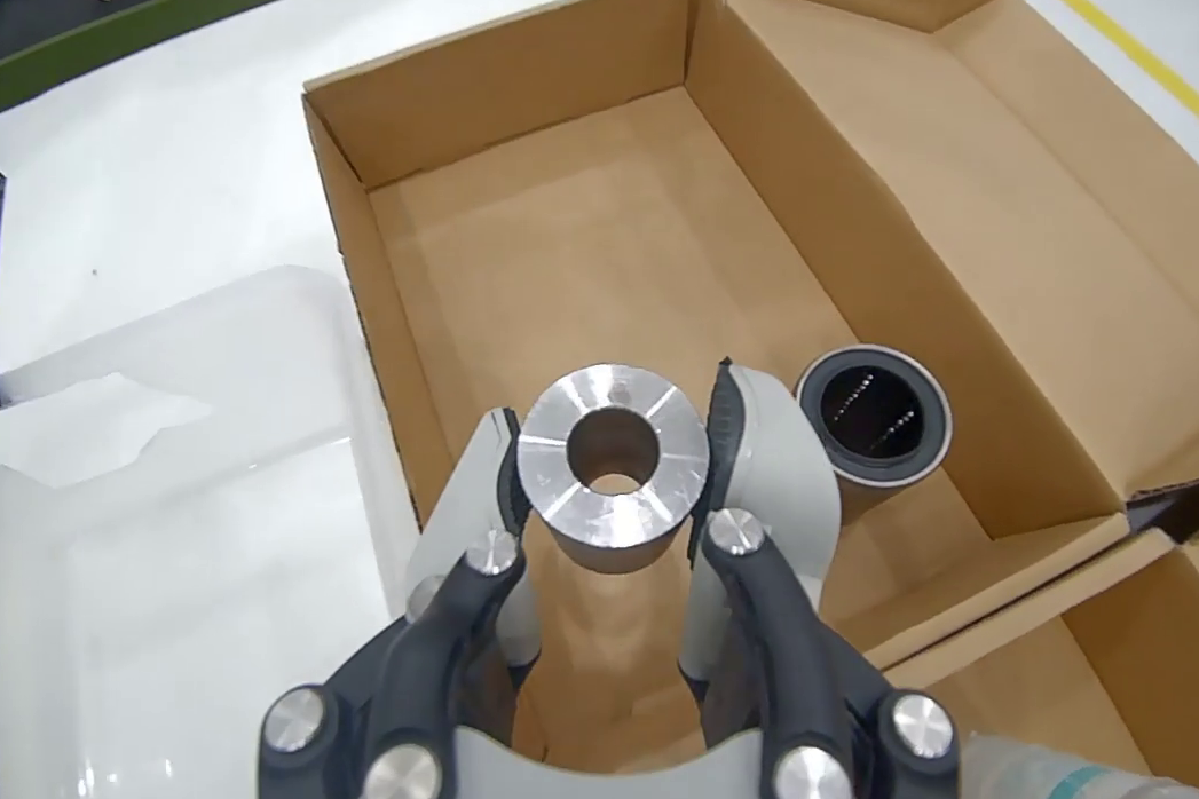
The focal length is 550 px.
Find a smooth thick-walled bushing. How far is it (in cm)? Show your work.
Location: (877, 410)
Edges: (851, 347), (906, 485)
Size in the image = sqrt((906 - 851)**2 + (485 - 347)**2) = 149 px
Real size ~ 5.1 cm
Distance = focal length * real size / size in the image = 550 * 5.1 / 149 = 18.8 cm
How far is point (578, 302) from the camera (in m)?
0.28
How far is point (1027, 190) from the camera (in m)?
0.27
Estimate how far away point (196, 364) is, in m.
0.19
